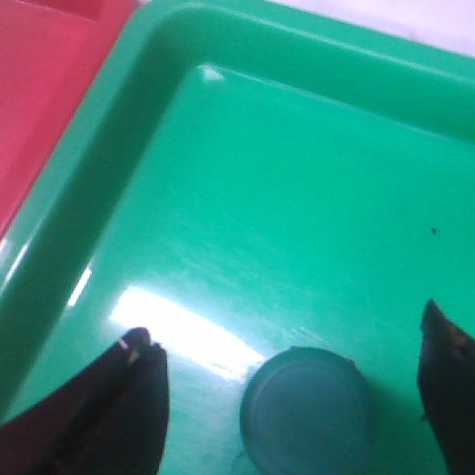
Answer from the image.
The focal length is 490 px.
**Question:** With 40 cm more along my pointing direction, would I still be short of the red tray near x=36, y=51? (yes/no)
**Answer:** no

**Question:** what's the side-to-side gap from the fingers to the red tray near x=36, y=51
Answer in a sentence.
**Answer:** It comes to 13.7 cm left.

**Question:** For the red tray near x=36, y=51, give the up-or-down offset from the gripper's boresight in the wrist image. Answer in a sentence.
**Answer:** That's 6.6 cm up, gripper frame.

